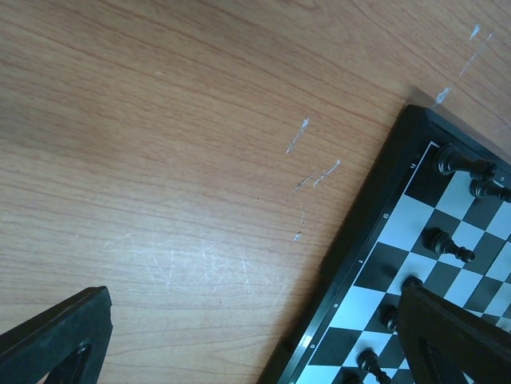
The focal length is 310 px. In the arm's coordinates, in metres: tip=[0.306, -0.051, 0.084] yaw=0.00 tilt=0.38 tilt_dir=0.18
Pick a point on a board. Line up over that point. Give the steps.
Board: at (405, 200)
Spot straight below the gripper: (202, 214)
Gap right in the image ~ 0.116 m
Gap up in the image ~ -0.003 m
Image right, in the arm's axes = (cos(yaw), sin(yaw)) = (cos(0.00), sin(0.00)) = (1.000, 0.000)
Image up, in the arm's axes = (-sin(yaw), cos(yaw)) = (0.000, 1.000)
Move = gap right * image right + gap up * image up = 0.116 * (1.000, 0.000) + (-0.003) * (0.000, 1.000) = (0.116, -0.003) m
New position = tip + move = (0.306, -0.051) + (0.116, -0.003) = (0.422, -0.054) m
Distance to move = sqrt(0.116**2 + (-0.003)**2) = 0.116 m
Lined up to begin with (within 0.02 m)? 0.116 >= 0.02, so no
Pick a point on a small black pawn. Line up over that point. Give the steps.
Small black pawn: at (368, 363)
Spot straight below the gripper: (202, 214)
Gap right in the image ~ 0.105 m
Gap up in the image ~ -0.122 m
Image right, in the arm's axes = (cos(yaw), sin(yaw)) = (cos(0.00), sin(0.00)) = (1.000, 0.000)
Image up, in the arm's axes = (-sin(yaw), cos(yaw)) = (0.000, 1.000)
Move = gap right * image right + gap up * image up = 0.105 * (1.000, 0.000) + (-0.122) * (0.000, 1.000) = (0.105, -0.122) m
New position = tip + move = (0.306, -0.051) + (0.105, -0.122) = (0.411, -0.173) m
Distance to move = sqrt(0.105**2 + (-0.122)**2) = 0.161 m
Lined up to begin with (within 0.02 m)? 0.161 >= 0.02, so no
